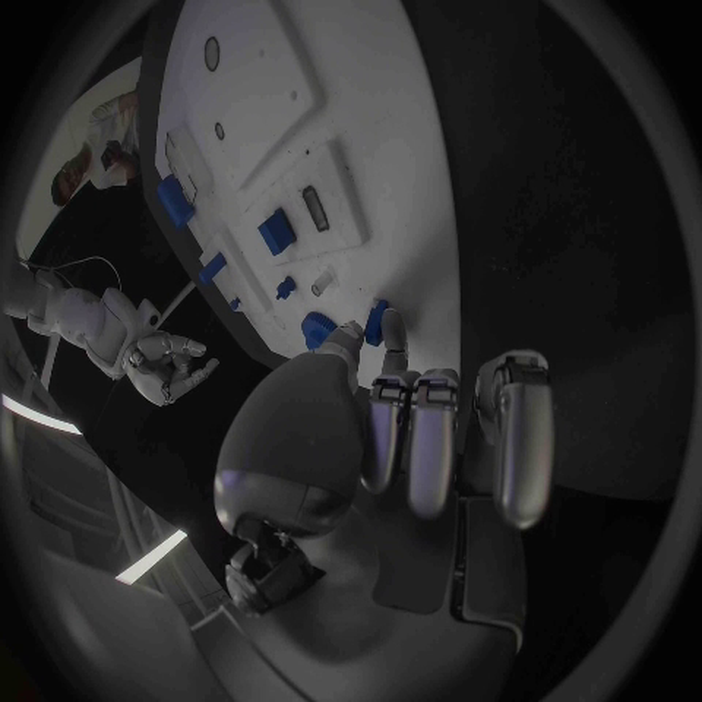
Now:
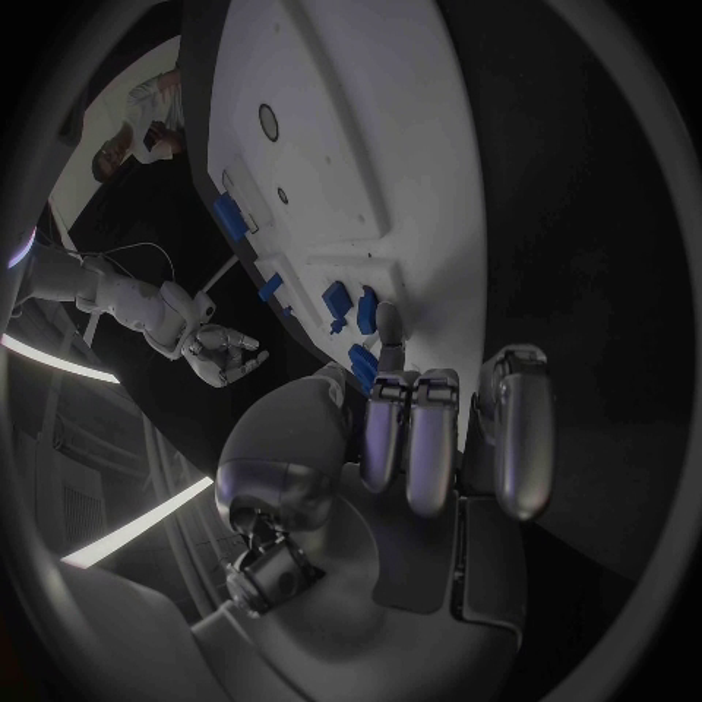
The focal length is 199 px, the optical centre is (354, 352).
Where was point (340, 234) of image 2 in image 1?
[274, 135]
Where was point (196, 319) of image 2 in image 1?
[139, 328]
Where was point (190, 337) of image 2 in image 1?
[131, 346]
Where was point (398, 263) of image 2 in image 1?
[340, 143]
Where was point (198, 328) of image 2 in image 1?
[139, 336]
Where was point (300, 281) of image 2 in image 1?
[244, 255]
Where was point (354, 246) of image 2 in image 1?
[292, 153]
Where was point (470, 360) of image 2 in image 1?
[447, 246]
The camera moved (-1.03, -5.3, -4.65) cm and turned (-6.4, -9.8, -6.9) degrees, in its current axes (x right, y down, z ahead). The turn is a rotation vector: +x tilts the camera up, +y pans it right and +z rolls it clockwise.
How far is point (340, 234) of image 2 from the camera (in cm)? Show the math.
Match in image 1: (274, 135)
Lens distortion: too large to triangulate
Depth ≈ 12.5 cm
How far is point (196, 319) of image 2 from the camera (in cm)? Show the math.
Match in image 1: (139, 328)
Lens distortion: too large to triangulate
Depth ≈ 33.2 cm
